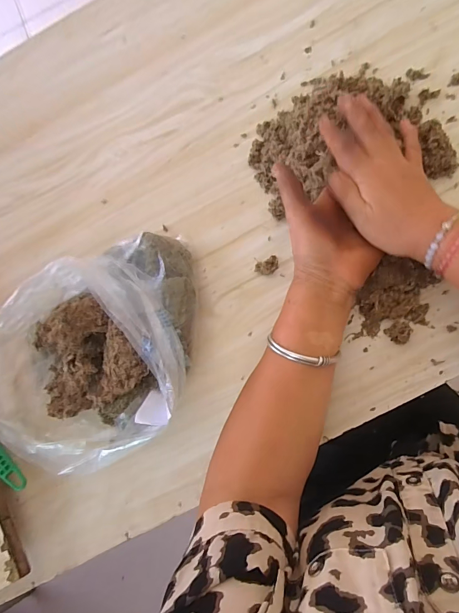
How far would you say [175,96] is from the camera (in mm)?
491

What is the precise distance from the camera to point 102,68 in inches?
20.87

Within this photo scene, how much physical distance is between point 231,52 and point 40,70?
236 millimetres

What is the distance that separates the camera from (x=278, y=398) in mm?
299

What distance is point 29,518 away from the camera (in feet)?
1.341

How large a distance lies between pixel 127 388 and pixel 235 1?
1.539ft

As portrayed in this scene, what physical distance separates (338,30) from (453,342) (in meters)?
0.376

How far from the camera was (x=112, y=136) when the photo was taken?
1.657 ft

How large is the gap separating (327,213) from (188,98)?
247mm

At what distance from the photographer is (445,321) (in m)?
0.341

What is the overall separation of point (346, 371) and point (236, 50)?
39.5cm

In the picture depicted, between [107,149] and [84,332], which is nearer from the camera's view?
[84,332]

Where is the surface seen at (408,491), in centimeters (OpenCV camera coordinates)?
(14.4, 15.0, 25.0)

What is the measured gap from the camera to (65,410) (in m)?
0.381

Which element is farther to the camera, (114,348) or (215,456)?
(114,348)

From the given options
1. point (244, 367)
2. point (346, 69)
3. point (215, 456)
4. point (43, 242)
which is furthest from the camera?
point (43, 242)

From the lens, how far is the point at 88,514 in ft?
1.299

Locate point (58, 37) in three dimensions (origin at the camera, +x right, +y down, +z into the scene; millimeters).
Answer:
(-199, -318, 552)

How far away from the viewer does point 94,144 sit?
510mm

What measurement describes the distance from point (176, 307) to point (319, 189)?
183 mm

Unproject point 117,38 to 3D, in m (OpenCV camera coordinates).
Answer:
(-0.126, -0.314, 0.533)

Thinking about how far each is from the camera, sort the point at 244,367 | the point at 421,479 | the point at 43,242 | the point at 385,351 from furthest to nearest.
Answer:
1. the point at 43,242
2. the point at 244,367
3. the point at 385,351
4. the point at 421,479

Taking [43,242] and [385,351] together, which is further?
[43,242]
